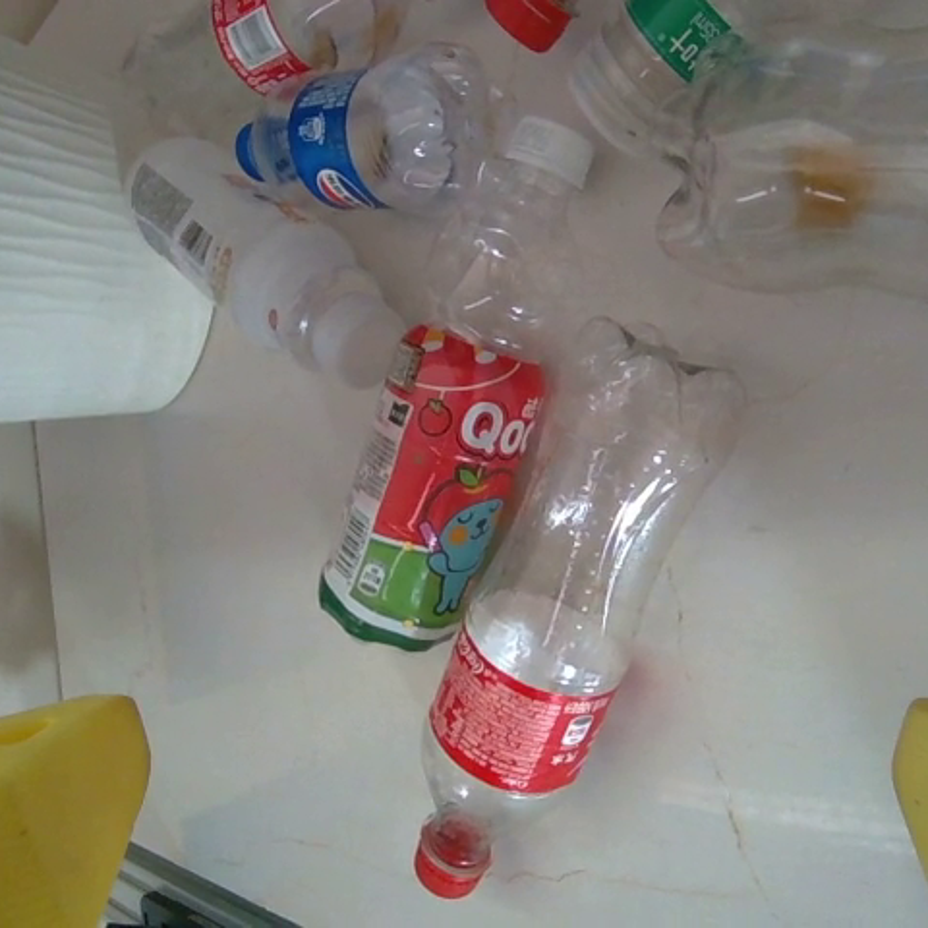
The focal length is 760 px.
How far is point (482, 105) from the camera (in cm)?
29.6
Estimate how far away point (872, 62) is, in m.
0.177
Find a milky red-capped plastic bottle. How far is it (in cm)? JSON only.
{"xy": [640, 430], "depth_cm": 22.9}
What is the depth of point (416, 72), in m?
0.285
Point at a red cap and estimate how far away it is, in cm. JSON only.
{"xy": [534, 33], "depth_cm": 27.3}
